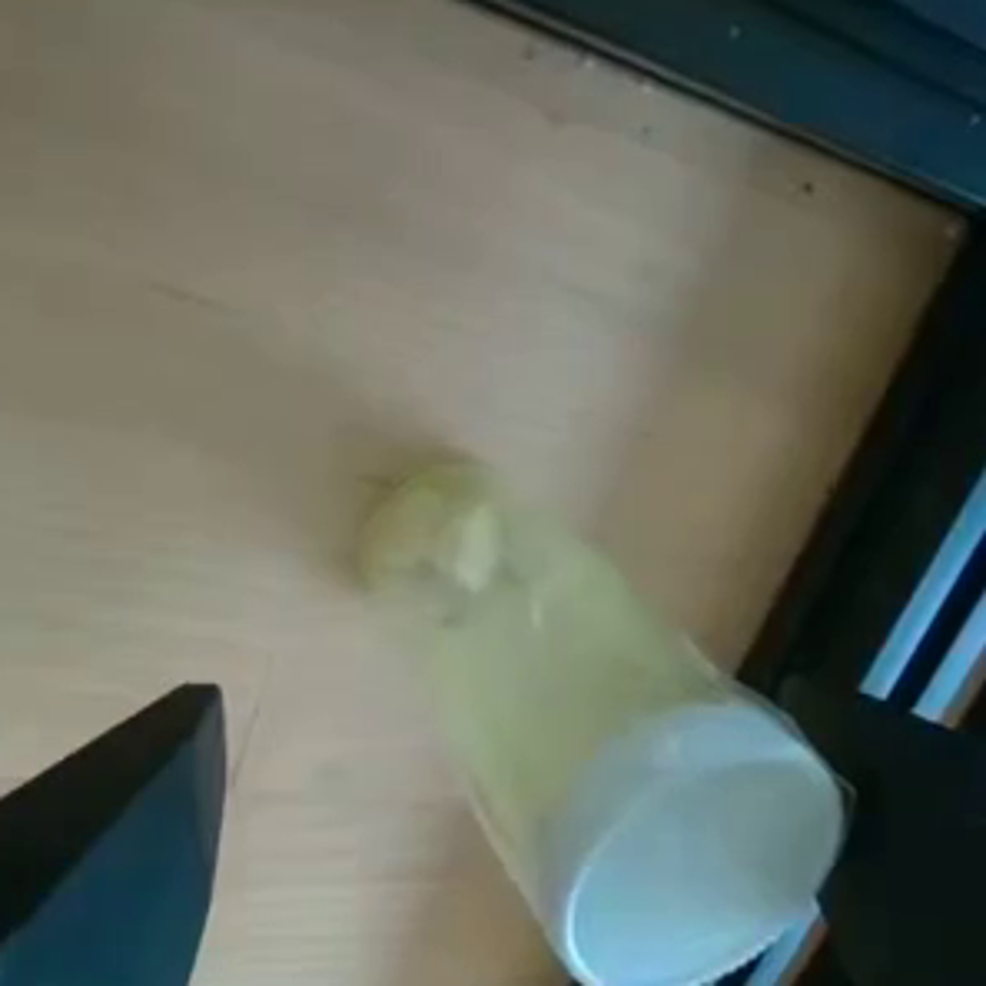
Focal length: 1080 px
What gripper opening do I need for the fallen yellow bottle? [inches] 1.0
the depth at the fallen yellow bottle? [inches] 3.4
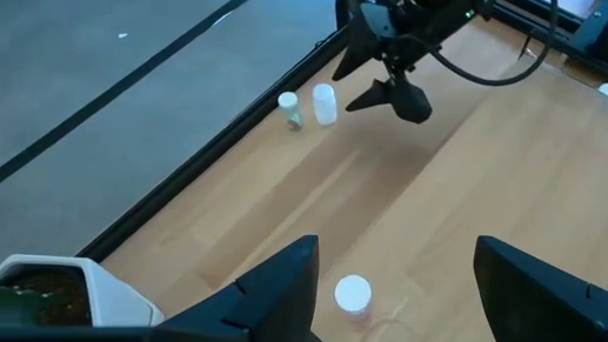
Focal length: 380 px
What gripper opening do I need for the white cap? [inches] 1.0
the depth at the white cap? [inches] 10.8
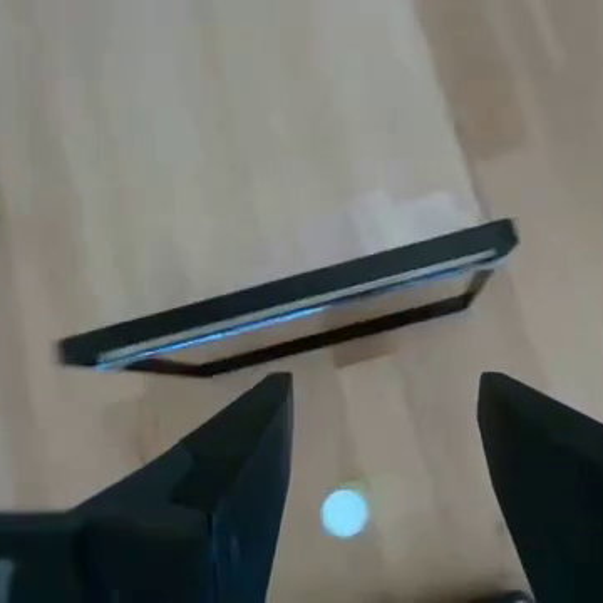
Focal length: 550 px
What gripper opening do I need for the pale cap? [inches] 1.1
the depth at the pale cap? [inches] 12.9
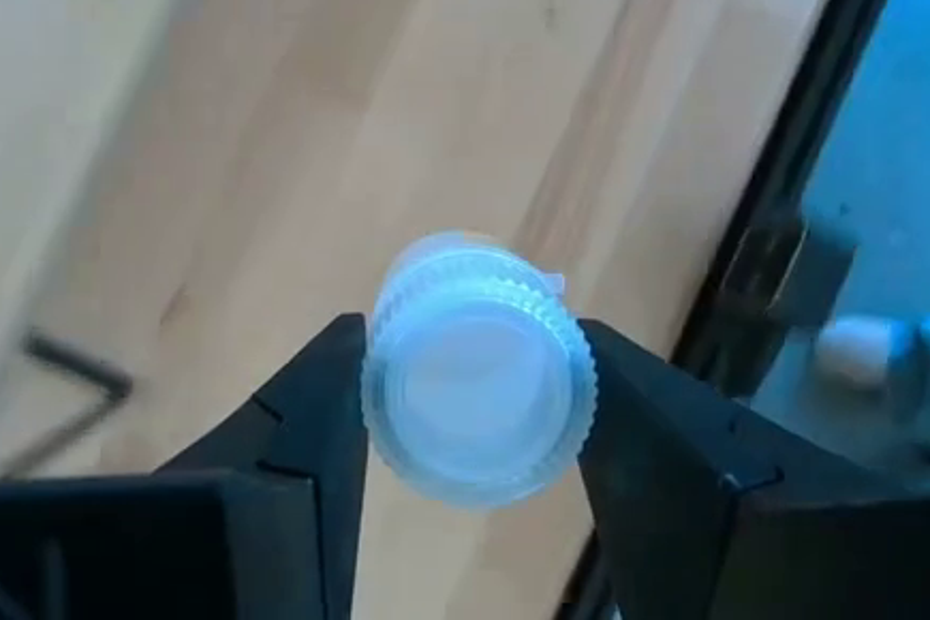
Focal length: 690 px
What gripper opening do I need for the white-capped bottle? [inches] 1.2
the depth at the white-capped bottle? [inches] 3.5
